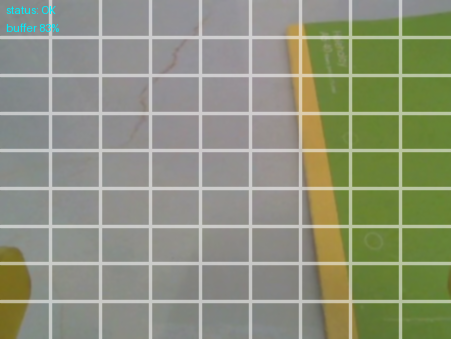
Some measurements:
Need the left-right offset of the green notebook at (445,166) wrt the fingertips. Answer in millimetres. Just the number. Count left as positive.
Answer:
-85
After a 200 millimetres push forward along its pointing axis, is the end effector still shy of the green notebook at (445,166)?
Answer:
no
